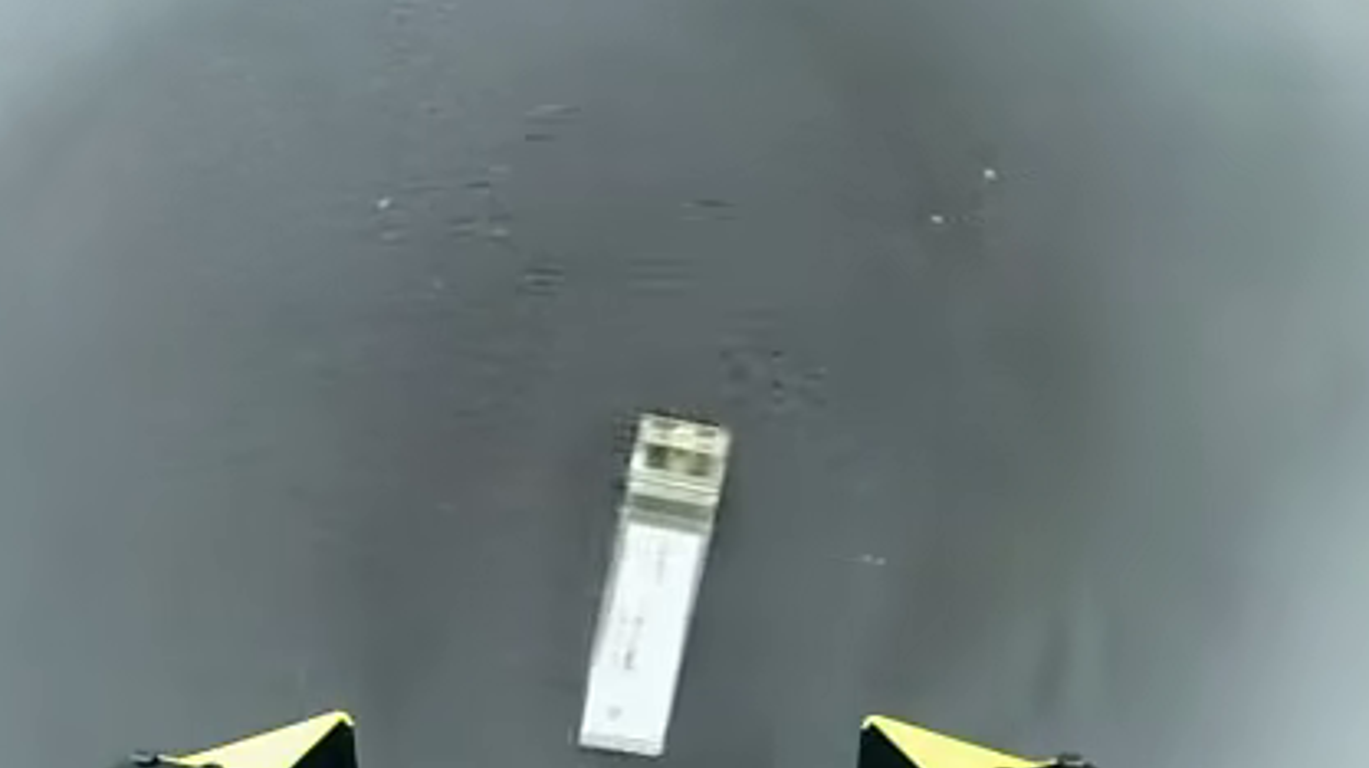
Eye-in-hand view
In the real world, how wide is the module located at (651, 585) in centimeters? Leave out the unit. 1.5
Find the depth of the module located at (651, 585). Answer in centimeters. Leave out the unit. 11.1
